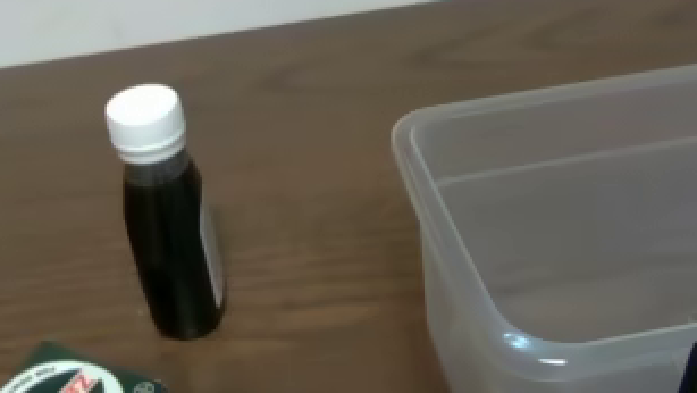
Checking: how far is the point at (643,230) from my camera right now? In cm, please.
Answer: 36.1 cm
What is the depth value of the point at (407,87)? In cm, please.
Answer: 52.1 cm
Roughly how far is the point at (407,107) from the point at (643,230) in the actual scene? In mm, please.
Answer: 187 mm
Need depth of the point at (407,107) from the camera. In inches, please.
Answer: 19.6 in
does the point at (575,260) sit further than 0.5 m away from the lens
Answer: no
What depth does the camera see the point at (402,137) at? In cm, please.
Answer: 30.3 cm
